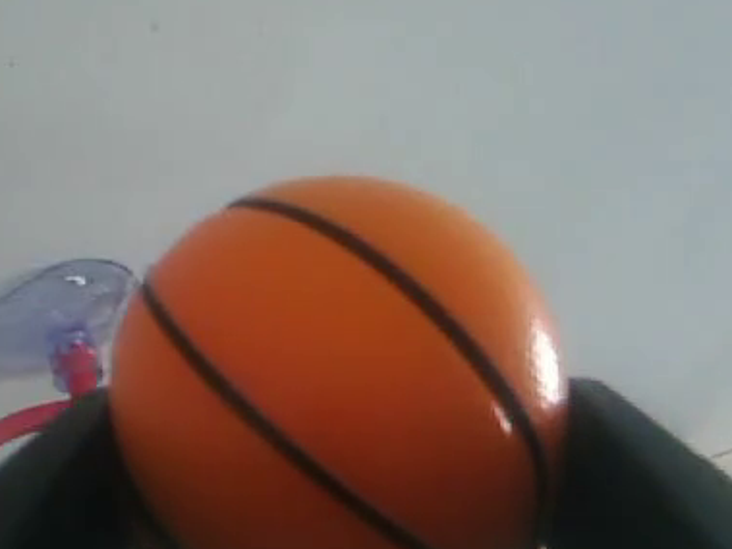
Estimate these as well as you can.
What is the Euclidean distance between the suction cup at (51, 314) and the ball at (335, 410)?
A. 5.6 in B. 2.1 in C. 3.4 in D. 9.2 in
A
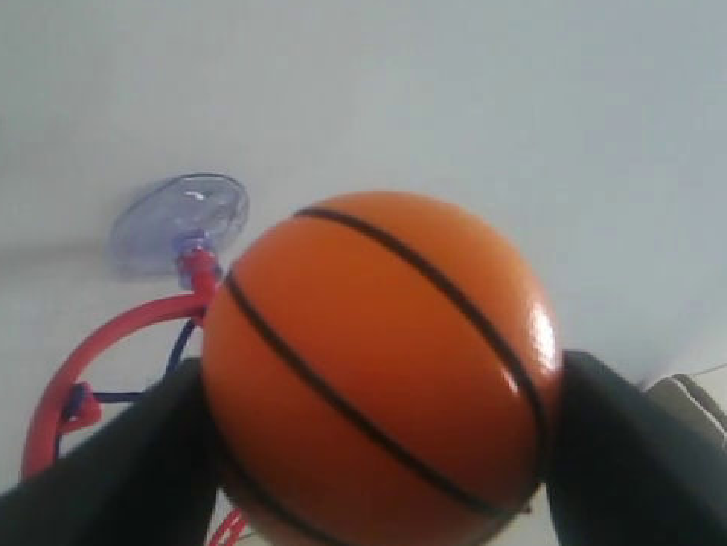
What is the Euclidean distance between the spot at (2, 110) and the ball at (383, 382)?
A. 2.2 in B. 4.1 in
B
